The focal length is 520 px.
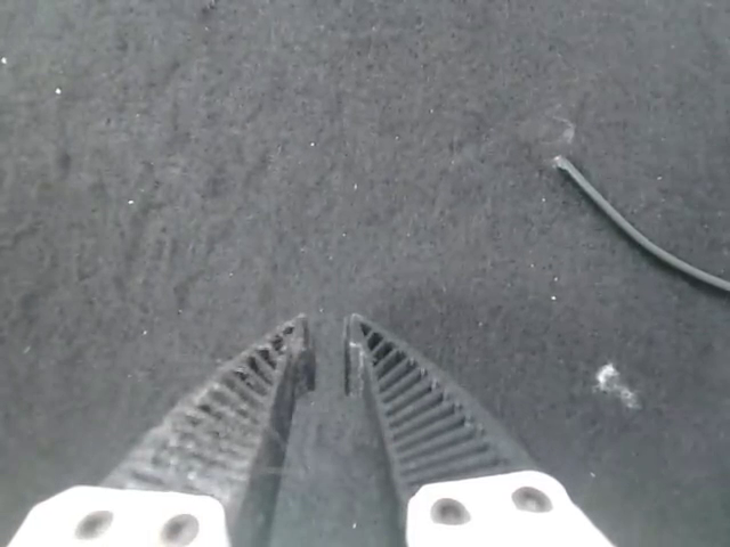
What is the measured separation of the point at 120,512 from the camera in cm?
7.2

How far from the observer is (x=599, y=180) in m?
0.152

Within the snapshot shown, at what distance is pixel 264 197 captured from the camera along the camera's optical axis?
0.158 m

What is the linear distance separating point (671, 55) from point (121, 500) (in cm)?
18.0

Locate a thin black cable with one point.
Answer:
(635, 235)

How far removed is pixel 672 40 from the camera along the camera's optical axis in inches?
6.16

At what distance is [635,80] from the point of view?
15.5 cm

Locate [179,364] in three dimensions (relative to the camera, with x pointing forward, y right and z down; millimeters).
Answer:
(152, -52, 29)

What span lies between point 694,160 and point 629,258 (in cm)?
3.5

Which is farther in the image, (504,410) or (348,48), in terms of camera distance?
(348,48)

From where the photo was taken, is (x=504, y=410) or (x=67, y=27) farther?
(x=67, y=27)

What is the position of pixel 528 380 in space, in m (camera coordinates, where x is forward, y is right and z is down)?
(0.144, 0.047, 0.032)

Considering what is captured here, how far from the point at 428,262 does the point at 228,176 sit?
0.067 m

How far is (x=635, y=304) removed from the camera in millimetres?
145

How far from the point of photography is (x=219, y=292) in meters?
0.155

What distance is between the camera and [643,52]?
0.156m

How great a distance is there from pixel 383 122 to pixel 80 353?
4.51 inches
